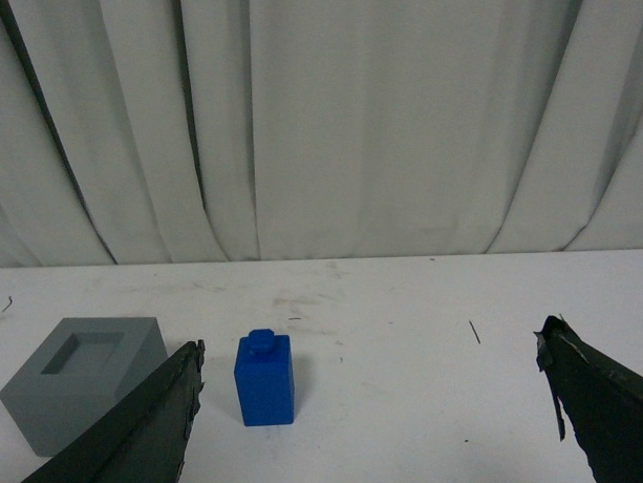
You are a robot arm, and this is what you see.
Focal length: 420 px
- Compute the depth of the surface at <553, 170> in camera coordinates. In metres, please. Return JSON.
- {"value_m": 0.533}
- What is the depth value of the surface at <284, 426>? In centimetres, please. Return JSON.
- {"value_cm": 37.8}
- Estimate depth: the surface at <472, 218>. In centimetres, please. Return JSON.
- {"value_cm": 58.0}
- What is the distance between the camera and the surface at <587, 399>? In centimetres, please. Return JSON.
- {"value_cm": 8.4}
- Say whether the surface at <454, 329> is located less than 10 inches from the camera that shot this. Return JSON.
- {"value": false}
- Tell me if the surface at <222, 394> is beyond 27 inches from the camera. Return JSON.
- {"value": false}
